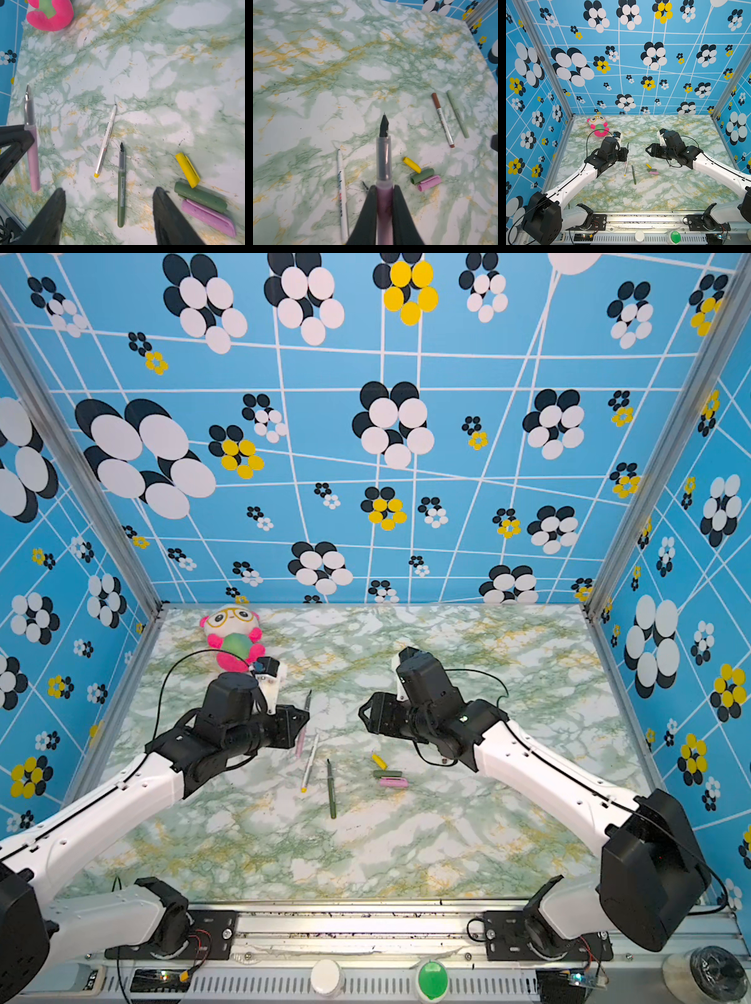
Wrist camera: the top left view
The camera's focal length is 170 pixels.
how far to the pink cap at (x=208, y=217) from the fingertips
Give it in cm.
4.9 cm.
